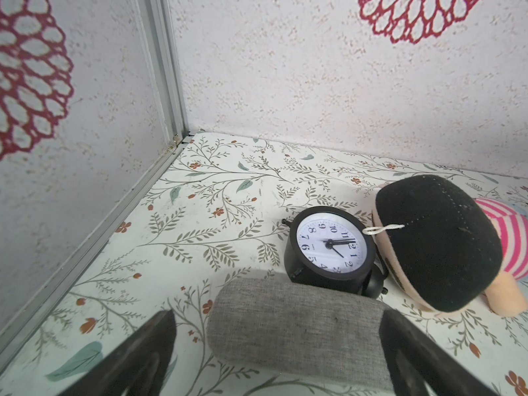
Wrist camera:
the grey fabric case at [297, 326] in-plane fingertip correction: 1 cm to the right / 7 cm down
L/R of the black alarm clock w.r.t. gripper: right
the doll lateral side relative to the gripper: right
